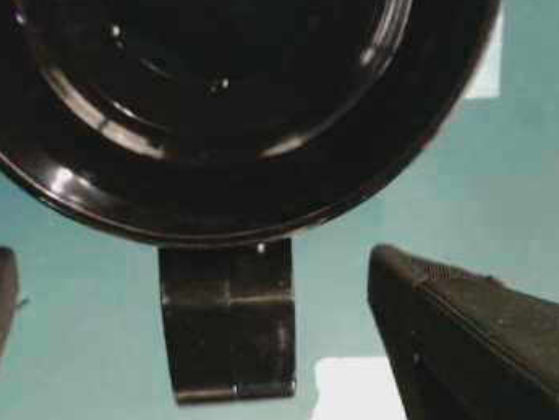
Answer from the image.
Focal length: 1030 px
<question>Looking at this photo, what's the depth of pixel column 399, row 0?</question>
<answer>Roughly 16.3 cm</answer>
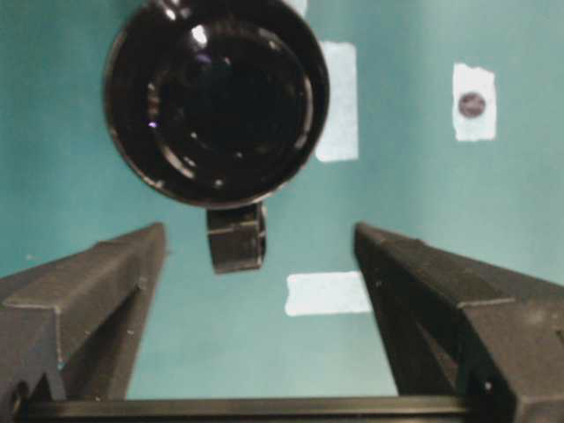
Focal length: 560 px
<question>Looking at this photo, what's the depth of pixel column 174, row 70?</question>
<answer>Roughly 22.1 cm</answer>
